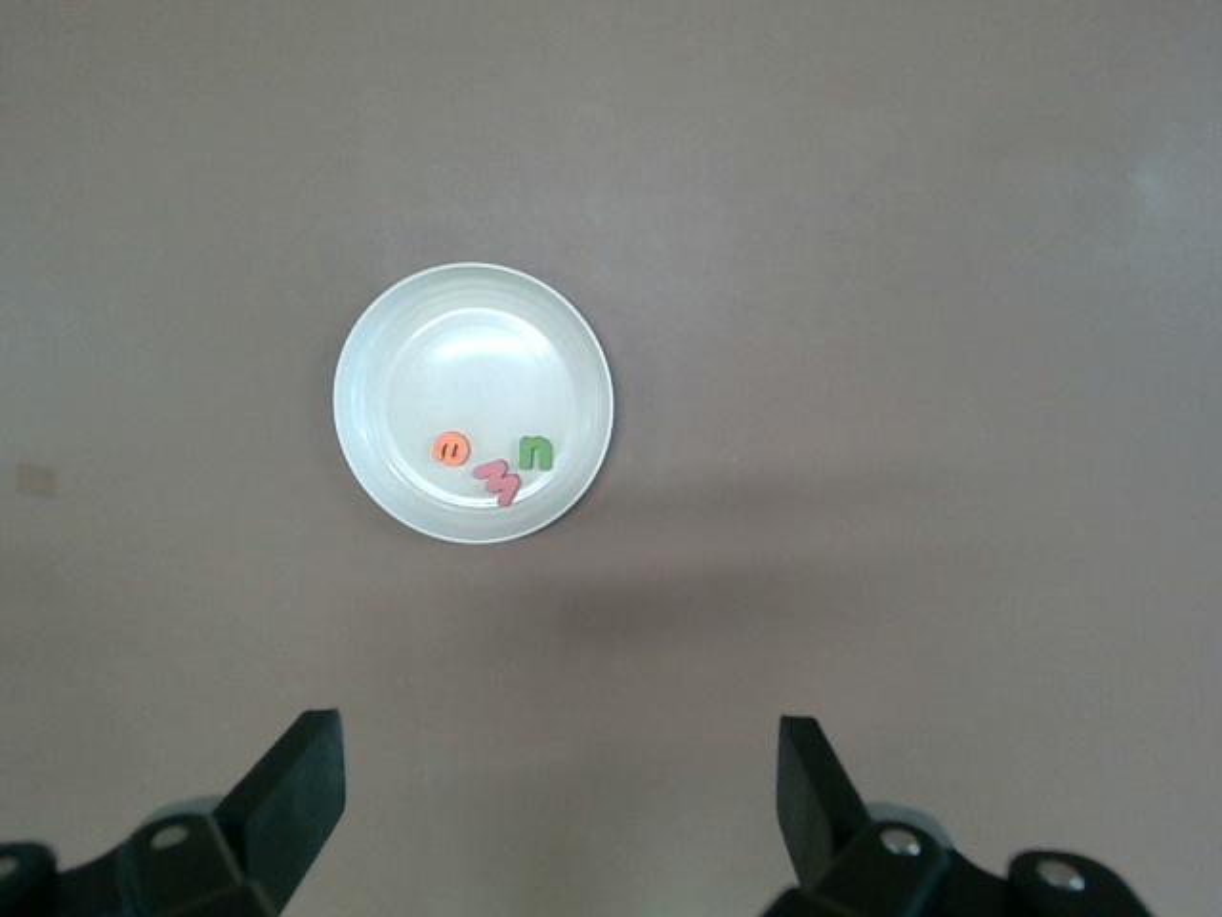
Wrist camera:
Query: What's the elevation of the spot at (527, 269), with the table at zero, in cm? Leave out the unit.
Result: 0.0
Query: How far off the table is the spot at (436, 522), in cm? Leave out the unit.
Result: 1.6
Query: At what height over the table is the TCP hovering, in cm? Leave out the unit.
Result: 38.9
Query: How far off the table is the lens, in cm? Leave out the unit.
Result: 54.3
